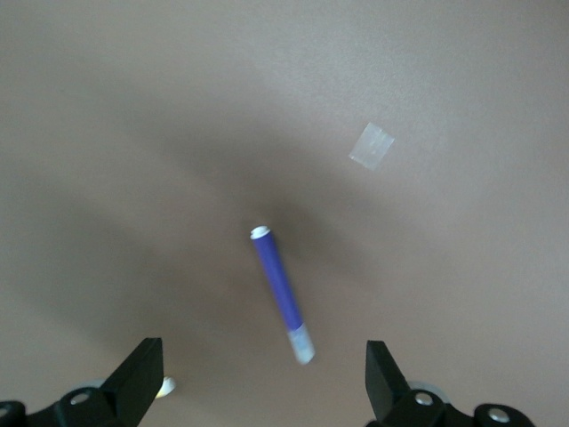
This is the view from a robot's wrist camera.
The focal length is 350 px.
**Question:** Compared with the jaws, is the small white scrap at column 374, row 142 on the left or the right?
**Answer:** right

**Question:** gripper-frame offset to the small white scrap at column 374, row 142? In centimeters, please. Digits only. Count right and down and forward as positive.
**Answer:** (7.7, -11.0, 11.0)

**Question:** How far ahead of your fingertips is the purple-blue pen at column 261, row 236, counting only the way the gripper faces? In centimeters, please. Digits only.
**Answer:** 12.6

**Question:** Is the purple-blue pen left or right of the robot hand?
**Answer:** left

